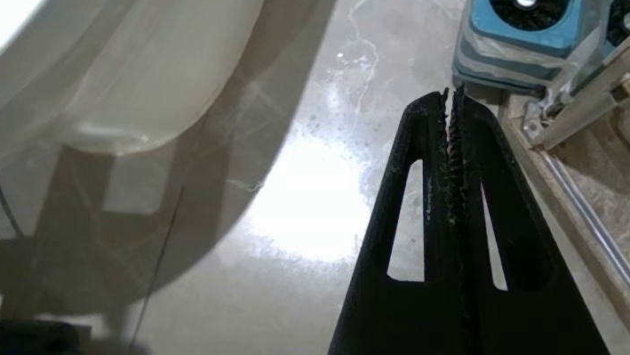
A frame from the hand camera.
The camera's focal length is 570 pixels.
Find the depth of the spot at pixel [306, 28]. [cm] Round it.
Answer:
70
What's the z-distance of the spot at pixel [210, 334] from the camera (cm)? Round it.
Answer:
65
What's the 3D distance the spot at pixel [210, 334] to the spot at pixel [46, 284] (cm)? Round it.
Answer:
19
